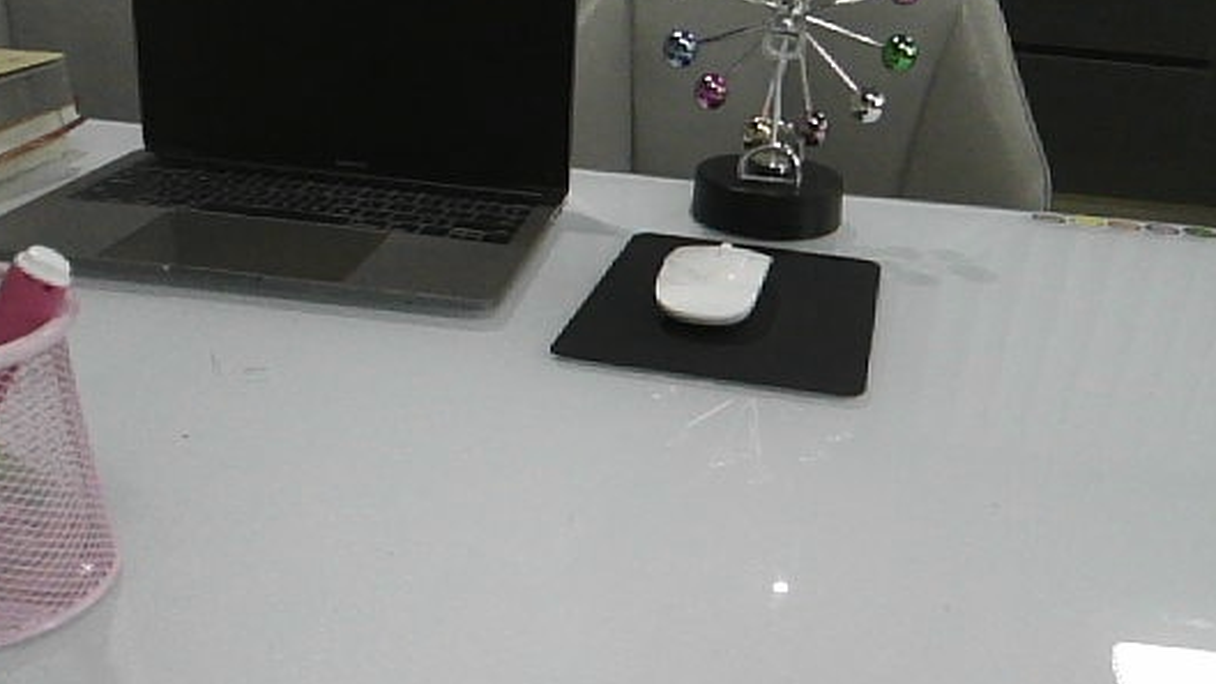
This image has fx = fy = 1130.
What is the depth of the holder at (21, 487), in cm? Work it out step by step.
Actual size ≈ 10.0 cm
Opposite edges: (44, 325), (44, 629)
Size in pixels = 629 − 325 = 304 px
Depth = focal length × actual size ÷ size in pixels = 1130 × 10.0 ÷ 304 = 37.2 cm
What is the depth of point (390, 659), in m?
0.372
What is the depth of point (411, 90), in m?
0.770
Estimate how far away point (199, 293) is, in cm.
61.4
